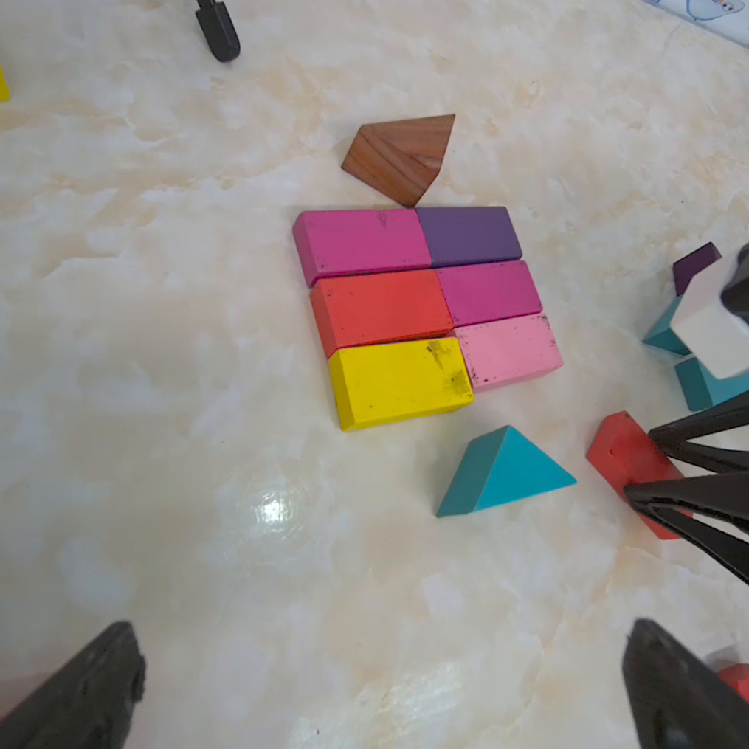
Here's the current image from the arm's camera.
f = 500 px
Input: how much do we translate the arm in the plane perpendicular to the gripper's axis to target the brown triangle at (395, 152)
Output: right: 0.4 centimetres; up: 6.8 centimetres
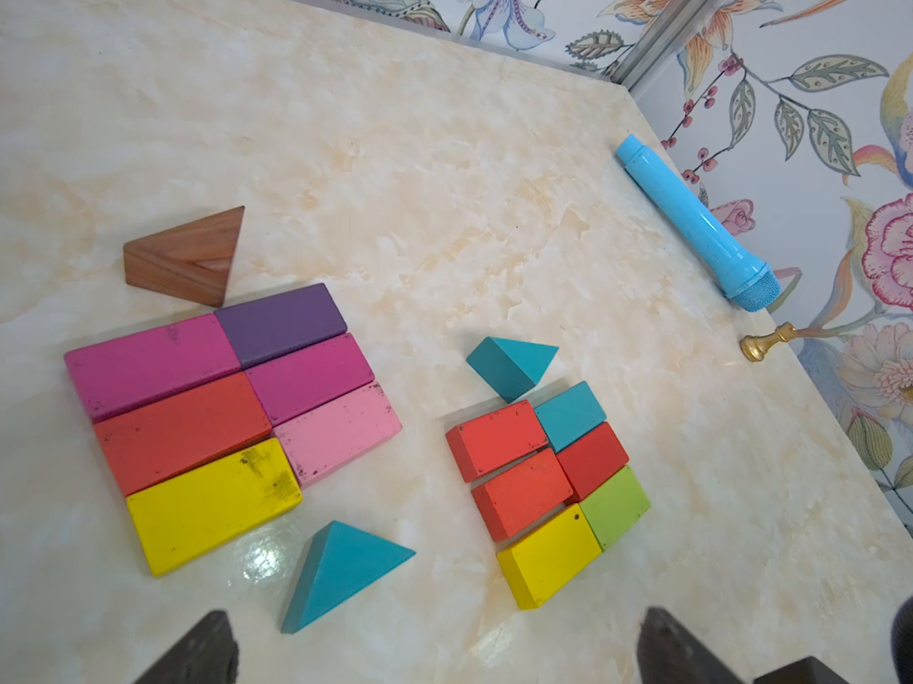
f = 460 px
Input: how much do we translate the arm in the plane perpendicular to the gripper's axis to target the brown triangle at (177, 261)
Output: left: 11.7 centimetres; up: 3.7 centimetres
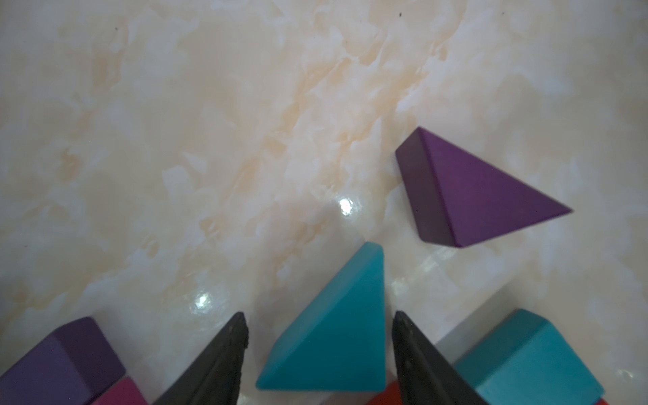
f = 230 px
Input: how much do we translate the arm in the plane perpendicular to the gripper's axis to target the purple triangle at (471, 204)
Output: right: 5.0 centimetres; up: 5.2 centimetres
